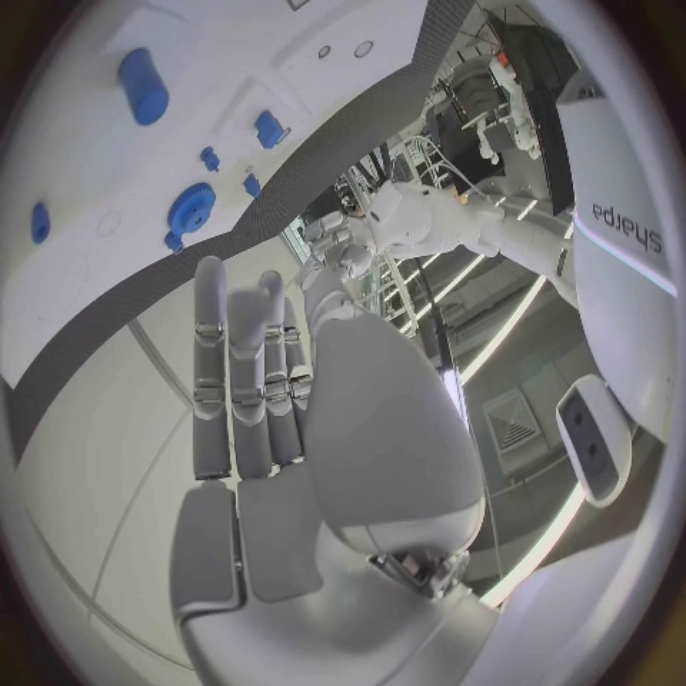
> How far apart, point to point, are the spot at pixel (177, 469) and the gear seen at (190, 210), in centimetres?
121.0 cm or so.
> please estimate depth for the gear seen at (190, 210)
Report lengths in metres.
0.161 m from the camera.
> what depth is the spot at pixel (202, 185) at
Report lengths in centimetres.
I'd say 15.8 cm.
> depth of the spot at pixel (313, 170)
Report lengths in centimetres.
Approximately 39.7 cm.
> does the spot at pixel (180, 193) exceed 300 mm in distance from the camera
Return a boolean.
False
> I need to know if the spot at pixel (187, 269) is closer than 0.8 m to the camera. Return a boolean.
True
